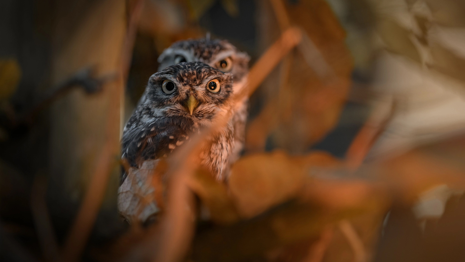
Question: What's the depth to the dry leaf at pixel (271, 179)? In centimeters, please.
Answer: 27.4 cm

